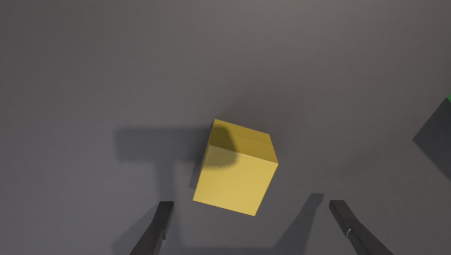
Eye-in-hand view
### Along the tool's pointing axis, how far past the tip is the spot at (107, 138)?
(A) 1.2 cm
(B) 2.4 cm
B

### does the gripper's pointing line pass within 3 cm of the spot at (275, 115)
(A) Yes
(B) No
B

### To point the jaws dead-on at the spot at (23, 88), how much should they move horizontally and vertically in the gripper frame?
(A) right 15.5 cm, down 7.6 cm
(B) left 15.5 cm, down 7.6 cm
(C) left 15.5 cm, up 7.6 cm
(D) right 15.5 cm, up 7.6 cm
C

